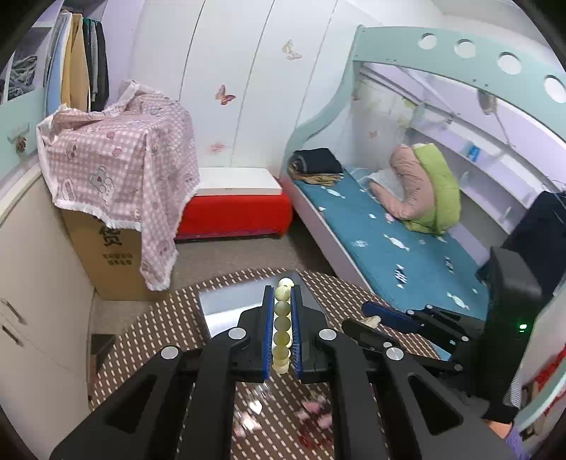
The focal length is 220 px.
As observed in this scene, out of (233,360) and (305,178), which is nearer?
(233,360)

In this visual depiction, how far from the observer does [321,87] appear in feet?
4.058

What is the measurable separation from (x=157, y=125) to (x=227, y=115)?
0.739 meters

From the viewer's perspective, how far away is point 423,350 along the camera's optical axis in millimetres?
308

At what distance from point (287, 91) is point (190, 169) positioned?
2.597 feet

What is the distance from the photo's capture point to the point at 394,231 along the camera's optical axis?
1.216m

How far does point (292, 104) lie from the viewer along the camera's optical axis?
1269 mm

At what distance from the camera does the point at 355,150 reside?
167.0cm

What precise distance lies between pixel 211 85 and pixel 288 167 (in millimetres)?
775

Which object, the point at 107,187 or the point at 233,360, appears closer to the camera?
the point at 233,360

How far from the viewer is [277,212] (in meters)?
1.388

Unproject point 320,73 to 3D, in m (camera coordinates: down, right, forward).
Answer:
(-1.103, 0.243, 1.157)

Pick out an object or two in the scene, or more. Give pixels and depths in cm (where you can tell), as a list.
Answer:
- cream bead bracelet [281, 327]
- tray [226, 308]: 24.0 cm

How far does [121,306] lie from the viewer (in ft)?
2.834

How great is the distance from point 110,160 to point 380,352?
29.09 inches

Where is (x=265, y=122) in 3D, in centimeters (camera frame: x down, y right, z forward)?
(-76.1, -12.3, 130.3)

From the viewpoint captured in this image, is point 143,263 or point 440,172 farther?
point 440,172

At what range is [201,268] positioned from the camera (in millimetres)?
1215
